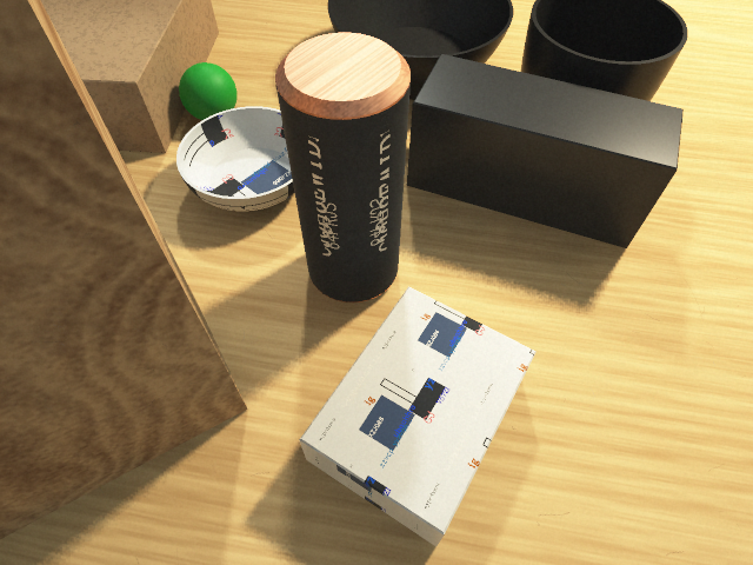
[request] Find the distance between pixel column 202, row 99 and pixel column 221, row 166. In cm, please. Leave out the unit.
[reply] 5
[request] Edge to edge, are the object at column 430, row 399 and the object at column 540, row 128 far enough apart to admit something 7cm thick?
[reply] Yes.
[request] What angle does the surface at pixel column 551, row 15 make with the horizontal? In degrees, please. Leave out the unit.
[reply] 87
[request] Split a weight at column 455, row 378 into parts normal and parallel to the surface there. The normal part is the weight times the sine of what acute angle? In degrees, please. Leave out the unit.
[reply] 90
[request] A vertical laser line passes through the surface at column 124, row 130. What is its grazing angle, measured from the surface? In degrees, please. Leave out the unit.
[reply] 0
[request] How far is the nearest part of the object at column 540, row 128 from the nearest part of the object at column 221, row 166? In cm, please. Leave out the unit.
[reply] 6
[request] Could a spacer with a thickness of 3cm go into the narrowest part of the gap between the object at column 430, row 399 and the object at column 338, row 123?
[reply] No.
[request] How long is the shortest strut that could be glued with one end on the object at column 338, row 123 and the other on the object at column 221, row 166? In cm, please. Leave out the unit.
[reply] 3
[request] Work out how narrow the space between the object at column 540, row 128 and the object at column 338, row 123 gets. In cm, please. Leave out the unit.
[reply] 5
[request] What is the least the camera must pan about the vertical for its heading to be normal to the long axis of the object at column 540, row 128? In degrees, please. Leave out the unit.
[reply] 22
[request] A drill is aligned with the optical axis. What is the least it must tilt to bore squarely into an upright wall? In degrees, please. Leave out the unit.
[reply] 55
